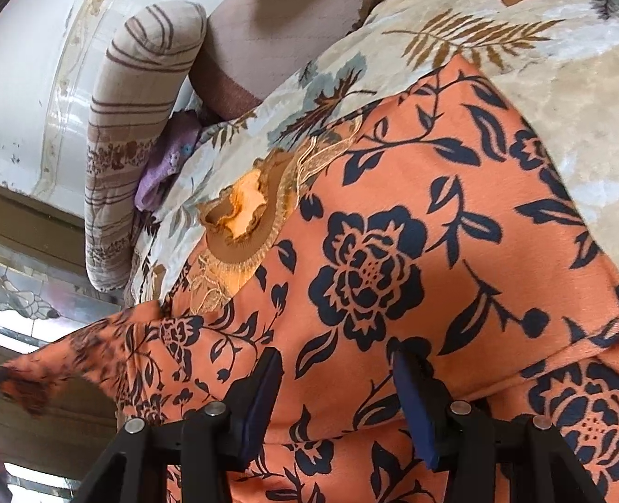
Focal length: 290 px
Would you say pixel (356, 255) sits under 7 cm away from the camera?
No

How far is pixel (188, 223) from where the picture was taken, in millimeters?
Pixel (188, 223) sits about 431 mm away.

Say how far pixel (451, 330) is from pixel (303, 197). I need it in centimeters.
Looks like 12.7 cm.

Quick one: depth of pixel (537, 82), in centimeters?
Maybe 11.7 cm.

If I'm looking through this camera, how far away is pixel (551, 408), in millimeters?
The camera is 67 mm from pixel (551, 408).

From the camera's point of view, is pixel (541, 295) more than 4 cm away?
Yes

